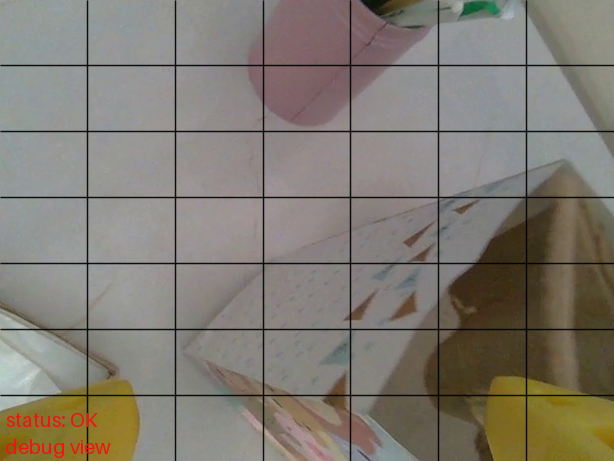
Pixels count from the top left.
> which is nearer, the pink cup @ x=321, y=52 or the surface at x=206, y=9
pink cup @ x=321, y=52
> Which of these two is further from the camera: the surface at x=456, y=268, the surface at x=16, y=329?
surface at x=16, y=329
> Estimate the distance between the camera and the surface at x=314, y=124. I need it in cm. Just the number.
42.7
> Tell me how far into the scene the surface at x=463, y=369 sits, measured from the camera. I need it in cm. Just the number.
12.2
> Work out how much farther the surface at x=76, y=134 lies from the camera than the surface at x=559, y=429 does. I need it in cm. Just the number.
27.1
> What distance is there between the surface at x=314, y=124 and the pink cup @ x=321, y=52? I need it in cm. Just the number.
10.4
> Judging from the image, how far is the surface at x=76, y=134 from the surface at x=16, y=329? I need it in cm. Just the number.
14.8
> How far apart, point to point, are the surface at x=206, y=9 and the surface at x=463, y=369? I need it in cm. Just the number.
39.5
